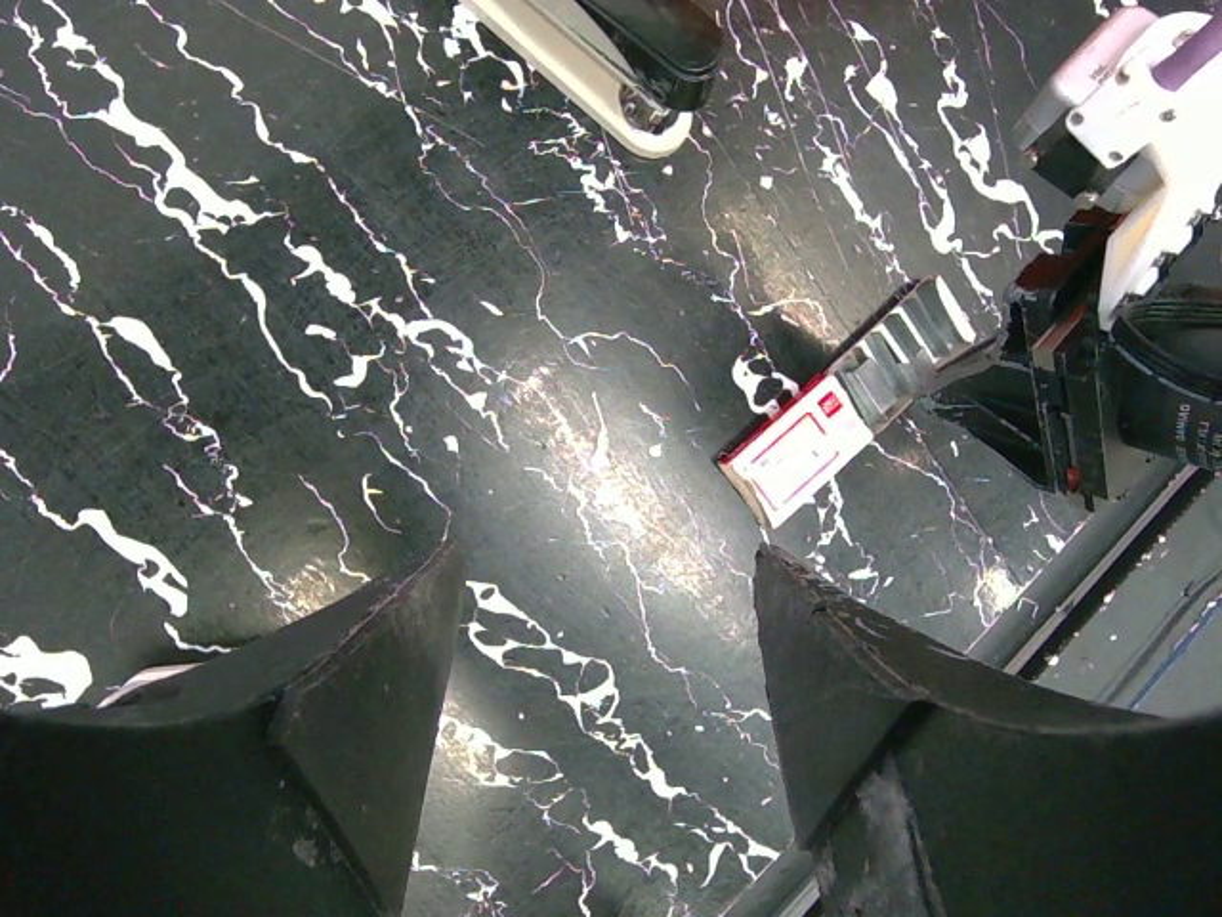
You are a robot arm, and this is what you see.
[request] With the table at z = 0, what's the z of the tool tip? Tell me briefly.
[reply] The drop is 7.0 in.
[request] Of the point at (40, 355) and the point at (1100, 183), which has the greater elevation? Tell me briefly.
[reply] It's the point at (1100, 183).
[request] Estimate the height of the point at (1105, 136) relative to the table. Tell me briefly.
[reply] Its height is 6.7 in.
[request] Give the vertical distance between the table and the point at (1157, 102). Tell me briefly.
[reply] It's 6.9 in up.
